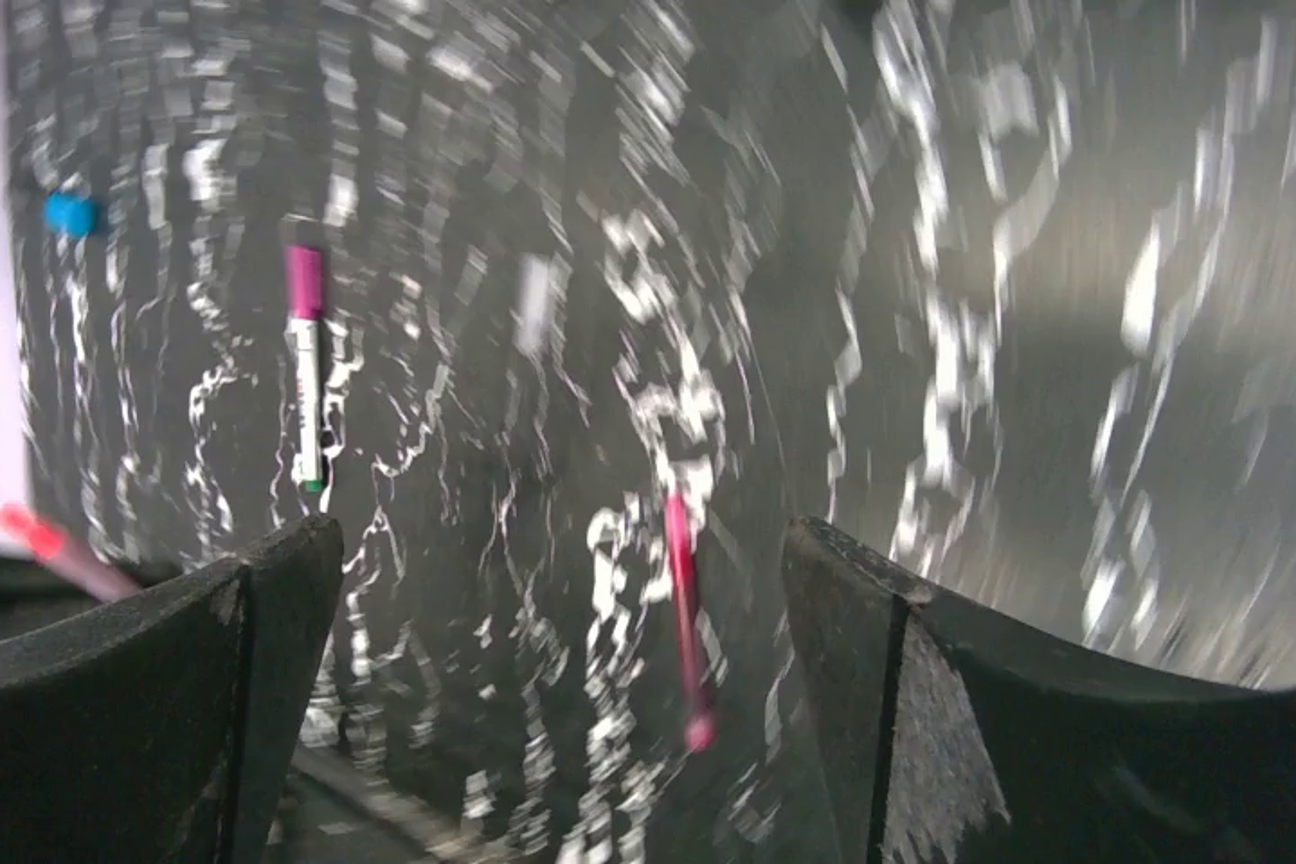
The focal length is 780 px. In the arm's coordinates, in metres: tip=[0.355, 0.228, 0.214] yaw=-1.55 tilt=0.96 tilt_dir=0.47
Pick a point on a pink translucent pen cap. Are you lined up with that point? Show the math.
Pink translucent pen cap: at (303, 260)
Spot straight below the gripper: (827, 462)
Error right in the picture ≈ -0.305 m
Error up in the picture ≈ 0.109 m
Picture right, in the arm's axes = (cos(yaw), sin(yaw)) = (cos(-1.55), sin(-1.55)) = (0.021, -1.000)
Picture up, in the arm's axes = (-sin(yaw), cos(yaw)) = (1.000, 0.021)
Move = error right × picture right + error up × picture up = -0.305 × (0.021, -1.000) + 0.109 × (1.000, 0.021) = (0.103, 0.307) m
New position = tip + move = (0.355, 0.228) + (0.103, 0.307) = (0.458, 0.535) m
Distance to move = √(0.103² + 0.307²) = 0.324 m
Lined up (within 0.02 m)? 0.324 ≥ 0.02, so no
